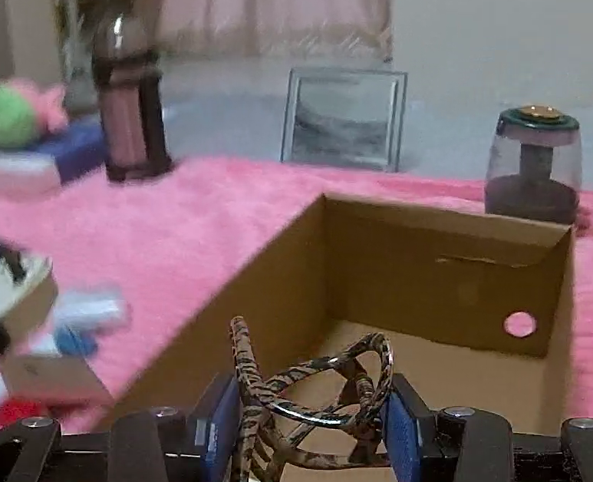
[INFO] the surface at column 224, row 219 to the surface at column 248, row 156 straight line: 0.312 m
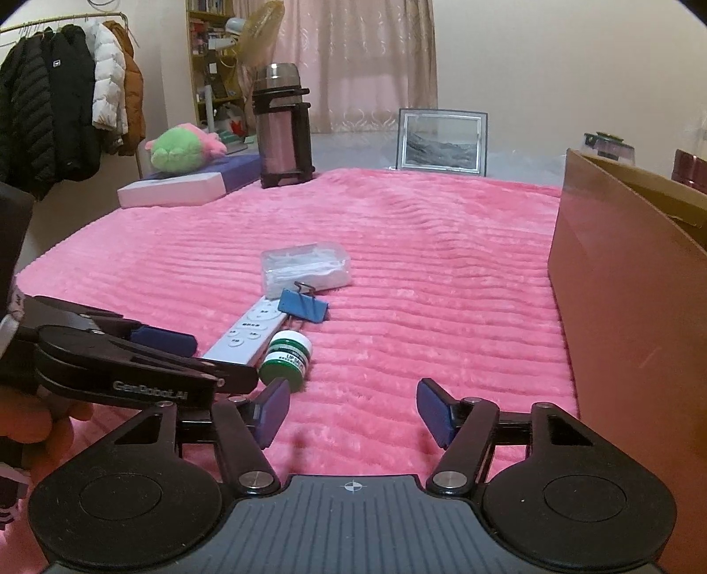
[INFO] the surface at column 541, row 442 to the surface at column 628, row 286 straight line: 0.112 m
